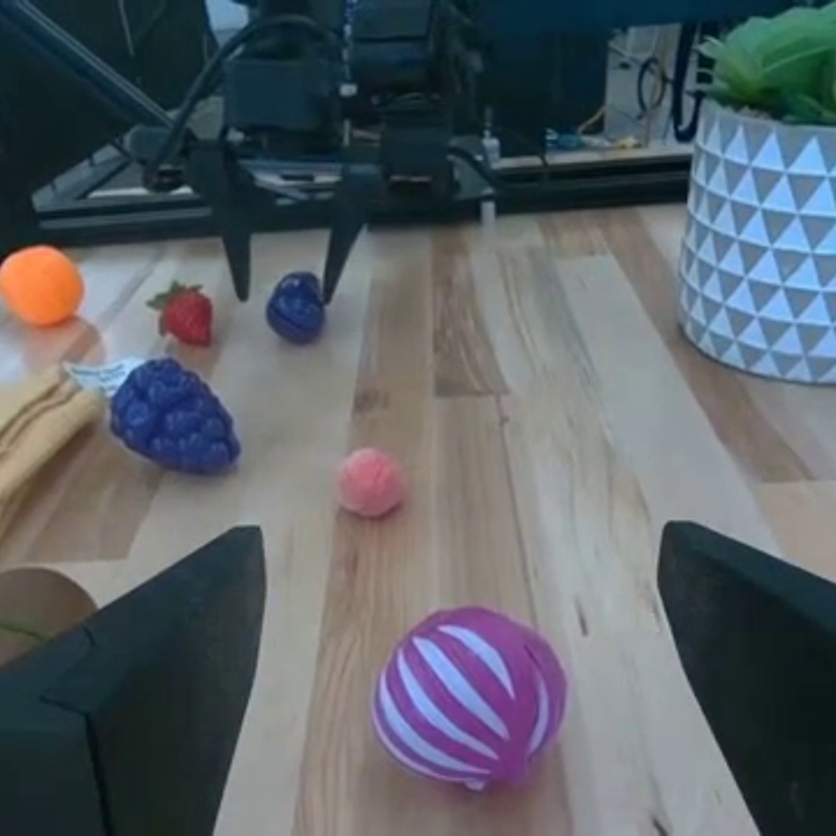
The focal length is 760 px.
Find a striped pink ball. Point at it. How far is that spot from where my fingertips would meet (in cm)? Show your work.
Where the fingertips would meet: pixel (465, 553), depth ≈ 10.9 cm
Striped pink ball: pixel (470, 688), depth ≈ 19.6 cm
Ahead = object depth − fingertip depth = 19.6 − 10.9 = 8.7 cm
Right of the fingertips ≈ 1.0 cm
Down from the fingertips ≈ 5.0 cm
Distance = √(ahead² + right² + down²) = √(8.7² + 1.0² + 5.0²) = 10.1 cm
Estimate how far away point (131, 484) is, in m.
0.359
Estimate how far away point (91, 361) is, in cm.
47.4
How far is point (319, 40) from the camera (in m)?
0.410
